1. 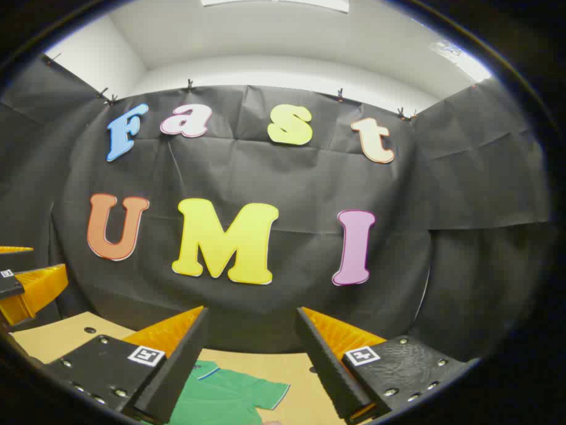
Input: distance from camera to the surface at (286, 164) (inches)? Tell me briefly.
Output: Looks like 30.3 inches.
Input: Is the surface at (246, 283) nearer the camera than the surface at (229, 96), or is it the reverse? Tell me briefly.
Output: The surface at (246, 283).
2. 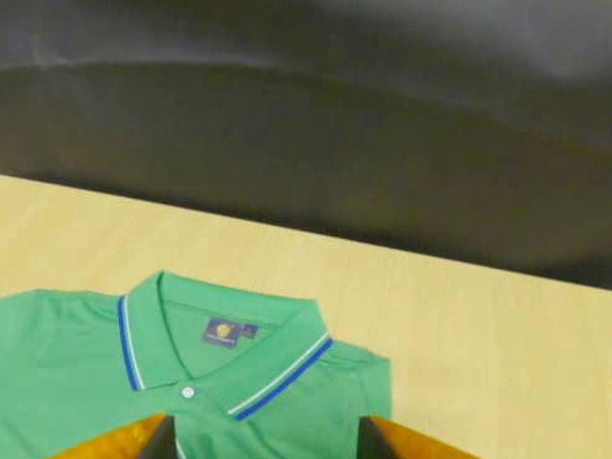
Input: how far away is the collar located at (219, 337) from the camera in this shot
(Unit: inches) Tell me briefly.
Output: Looks like 12.0 inches.
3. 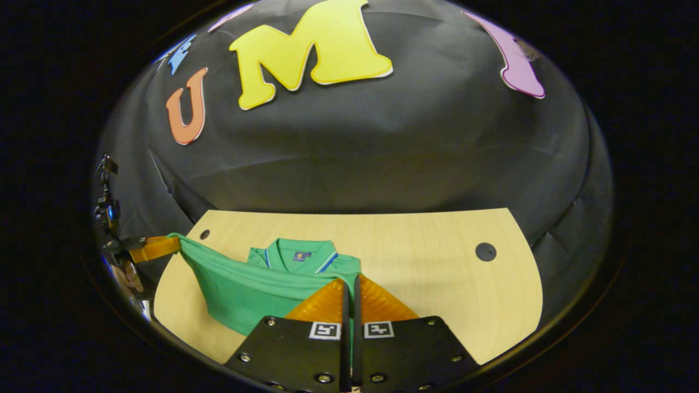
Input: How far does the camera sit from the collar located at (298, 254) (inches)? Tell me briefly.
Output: 14.6 inches, roughly.
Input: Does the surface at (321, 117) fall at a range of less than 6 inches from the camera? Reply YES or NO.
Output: NO.
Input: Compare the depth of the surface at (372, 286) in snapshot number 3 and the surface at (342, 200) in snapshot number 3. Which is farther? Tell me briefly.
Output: The surface at (342, 200) in snapshot number 3.
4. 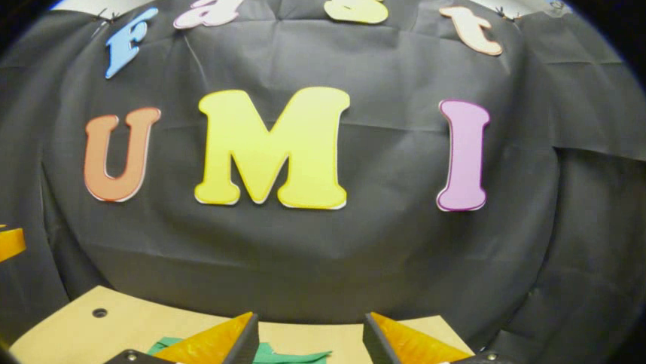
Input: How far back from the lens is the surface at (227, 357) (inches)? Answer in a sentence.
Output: It's 2.8 inches away.
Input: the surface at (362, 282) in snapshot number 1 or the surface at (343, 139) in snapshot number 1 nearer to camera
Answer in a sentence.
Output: The nearer one is the surface at (362, 282) in snapshot number 1.
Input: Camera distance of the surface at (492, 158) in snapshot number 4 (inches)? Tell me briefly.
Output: 21.1 inches, roughly.
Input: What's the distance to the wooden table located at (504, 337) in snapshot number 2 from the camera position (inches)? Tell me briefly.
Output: Looks like 13.0 inches.
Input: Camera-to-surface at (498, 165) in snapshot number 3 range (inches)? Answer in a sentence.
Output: Its depth is about 11.2 inches.
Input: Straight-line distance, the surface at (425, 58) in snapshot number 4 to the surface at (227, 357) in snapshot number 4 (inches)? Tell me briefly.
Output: Somewhere around 30.2 inches.
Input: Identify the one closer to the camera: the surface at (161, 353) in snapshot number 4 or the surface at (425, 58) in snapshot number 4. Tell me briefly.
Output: The surface at (161, 353) in snapshot number 4, it seems.
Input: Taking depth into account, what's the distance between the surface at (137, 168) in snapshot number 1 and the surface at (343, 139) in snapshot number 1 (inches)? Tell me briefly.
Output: Somewhere around 36.7 inches.
